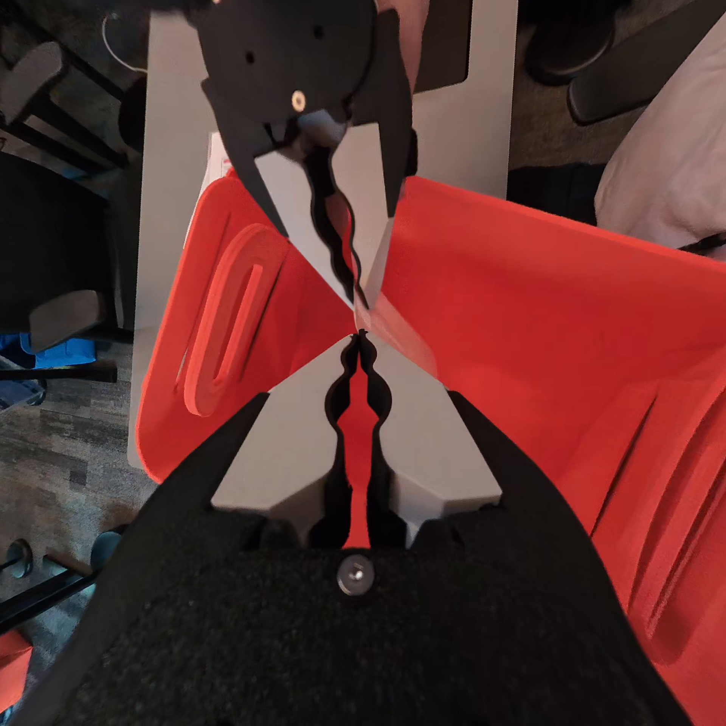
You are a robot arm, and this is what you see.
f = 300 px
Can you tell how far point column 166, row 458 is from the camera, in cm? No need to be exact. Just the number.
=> 30
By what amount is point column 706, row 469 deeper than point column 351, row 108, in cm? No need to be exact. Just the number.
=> 3
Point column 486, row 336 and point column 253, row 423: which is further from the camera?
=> point column 486, row 336
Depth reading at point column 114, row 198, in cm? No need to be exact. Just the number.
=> 93
